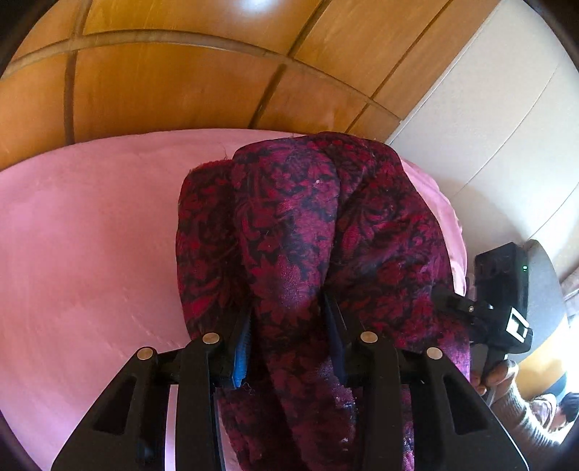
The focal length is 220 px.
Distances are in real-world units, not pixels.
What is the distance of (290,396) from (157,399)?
0.059m

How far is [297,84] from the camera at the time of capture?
0.422 meters

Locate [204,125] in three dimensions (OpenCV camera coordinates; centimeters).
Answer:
(-17.4, -24.4, 40.3)

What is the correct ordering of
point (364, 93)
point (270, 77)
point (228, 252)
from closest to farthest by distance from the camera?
point (228, 252) < point (270, 77) < point (364, 93)

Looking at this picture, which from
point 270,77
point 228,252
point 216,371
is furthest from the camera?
point 270,77

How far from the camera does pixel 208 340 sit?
0.073 m

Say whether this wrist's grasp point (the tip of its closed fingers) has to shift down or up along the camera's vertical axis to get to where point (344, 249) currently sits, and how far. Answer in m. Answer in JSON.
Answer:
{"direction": "up", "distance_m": 0.031}

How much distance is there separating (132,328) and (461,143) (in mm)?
1142

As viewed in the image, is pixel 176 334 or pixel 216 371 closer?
pixel 216 371

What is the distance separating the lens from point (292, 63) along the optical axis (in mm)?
358

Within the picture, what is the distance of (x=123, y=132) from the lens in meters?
0.291

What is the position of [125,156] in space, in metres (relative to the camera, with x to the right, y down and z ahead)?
(-0.203, -0.108, 0.213)

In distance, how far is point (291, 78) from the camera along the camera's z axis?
15.62 inches

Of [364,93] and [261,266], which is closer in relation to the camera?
[261,266]

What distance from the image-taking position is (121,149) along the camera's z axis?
0.217 m

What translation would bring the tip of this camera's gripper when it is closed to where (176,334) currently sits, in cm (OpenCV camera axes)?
(-7.9, 3.2, 0.7)

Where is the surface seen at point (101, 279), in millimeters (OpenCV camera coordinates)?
(-146, 29, 130)

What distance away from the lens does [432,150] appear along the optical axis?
78.7 cm

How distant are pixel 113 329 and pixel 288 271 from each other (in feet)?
0.442

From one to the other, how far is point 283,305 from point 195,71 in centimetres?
40.0

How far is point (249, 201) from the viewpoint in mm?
107

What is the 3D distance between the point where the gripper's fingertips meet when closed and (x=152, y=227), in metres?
0.139

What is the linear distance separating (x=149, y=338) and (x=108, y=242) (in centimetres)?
9.1

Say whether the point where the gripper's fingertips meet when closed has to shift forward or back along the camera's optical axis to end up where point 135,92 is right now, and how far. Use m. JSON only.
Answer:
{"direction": "forward", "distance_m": 0.111}

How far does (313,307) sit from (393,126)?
3.256ft

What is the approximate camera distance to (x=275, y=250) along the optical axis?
0.331 feet

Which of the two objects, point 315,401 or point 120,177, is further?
point 120,177
